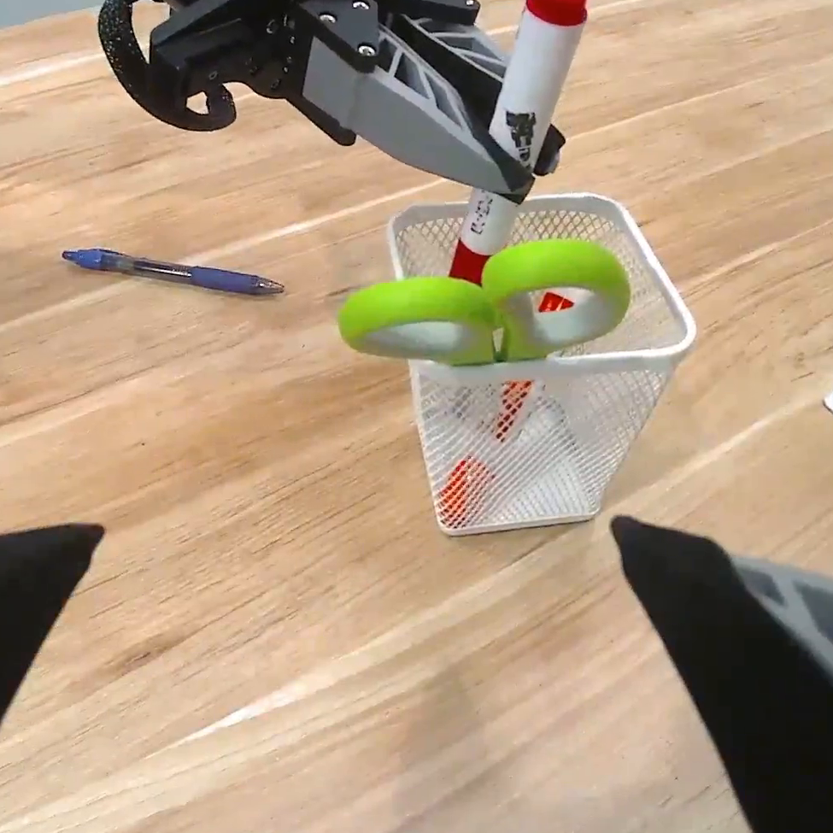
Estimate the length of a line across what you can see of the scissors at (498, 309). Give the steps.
Physical span ≈ 7.5 cm
Endpoints: (355, 349), (625, 274)
Apparent span = √((625 − 355)² + (349 − 274)²) = 280 px
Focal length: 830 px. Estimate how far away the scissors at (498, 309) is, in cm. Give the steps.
Depth = focal length × physical span / apparent span = 830 × 7.5 / 280 = 22.2 cm
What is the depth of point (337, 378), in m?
0.42
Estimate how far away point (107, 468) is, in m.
0.38
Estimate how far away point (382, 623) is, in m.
0.31
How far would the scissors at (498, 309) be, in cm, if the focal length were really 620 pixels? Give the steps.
Depth = focal length × physical span / apparent span = 620 × 7.5 / 280 = 16.6 cm
